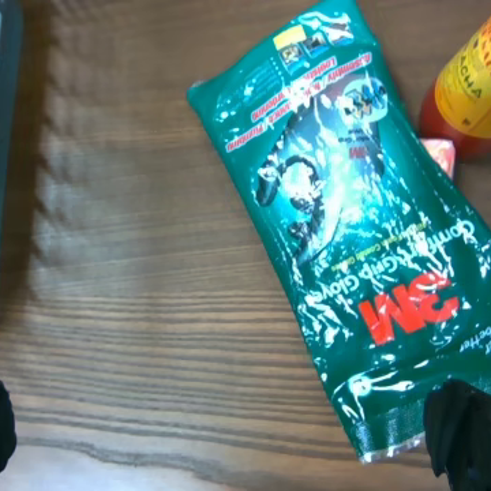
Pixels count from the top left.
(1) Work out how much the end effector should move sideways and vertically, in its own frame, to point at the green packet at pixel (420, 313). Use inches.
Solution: 4.7 inches right, 3.3 inches down.
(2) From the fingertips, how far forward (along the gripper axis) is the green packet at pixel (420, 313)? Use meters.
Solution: Roughly 0.155 meters.
